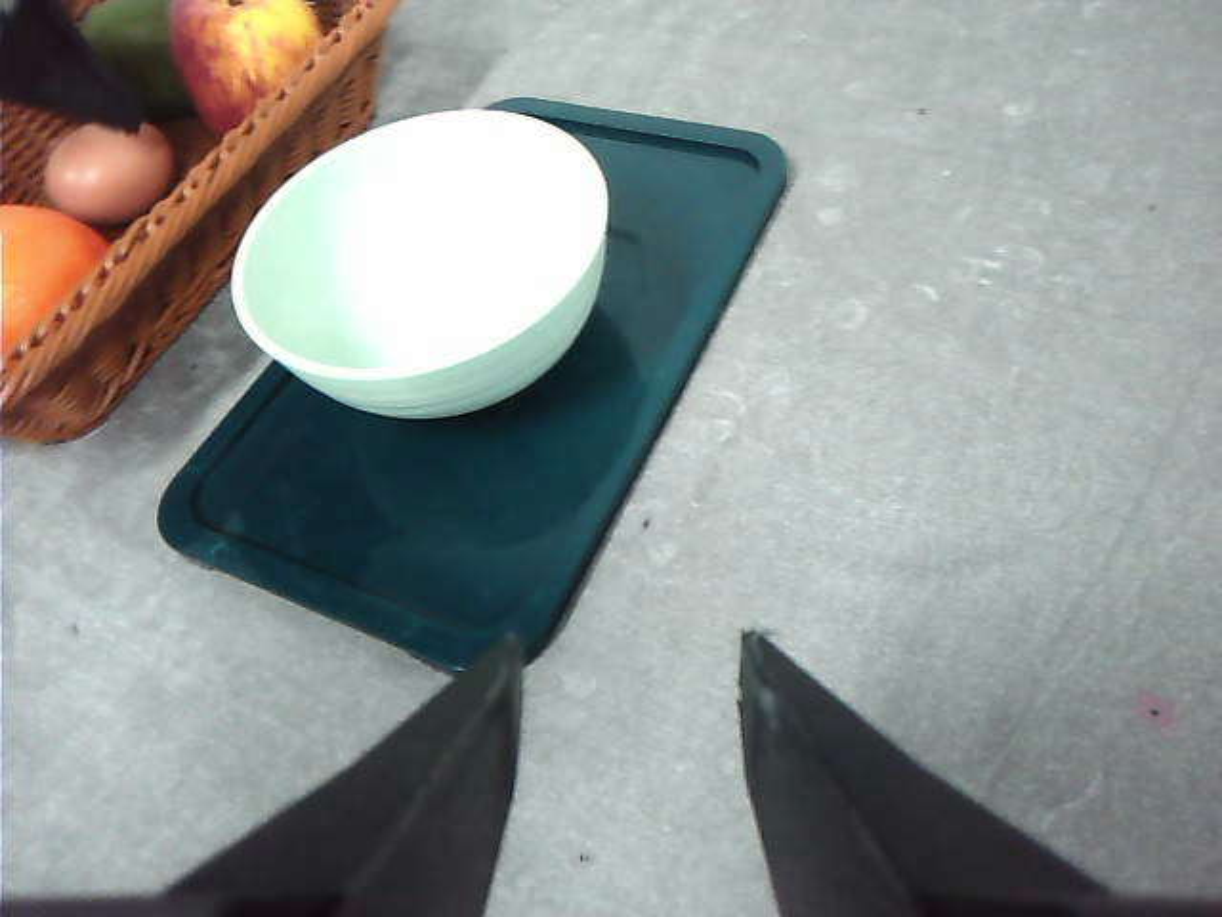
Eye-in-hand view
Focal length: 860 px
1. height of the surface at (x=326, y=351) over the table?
1.3 inches.
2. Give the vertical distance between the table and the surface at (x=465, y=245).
1.0 inches.
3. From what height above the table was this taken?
10.1 inches.
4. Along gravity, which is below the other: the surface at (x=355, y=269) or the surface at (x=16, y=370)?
The surface at (x=355, y=269).
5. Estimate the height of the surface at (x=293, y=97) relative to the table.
2.4 inches.
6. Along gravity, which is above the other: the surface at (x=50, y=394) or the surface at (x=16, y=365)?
The surface at (x=16, y=365).
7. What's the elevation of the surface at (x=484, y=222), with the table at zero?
1.3 inches.
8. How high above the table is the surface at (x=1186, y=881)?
0.0 inches.
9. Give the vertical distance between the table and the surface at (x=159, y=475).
0.0 inches.
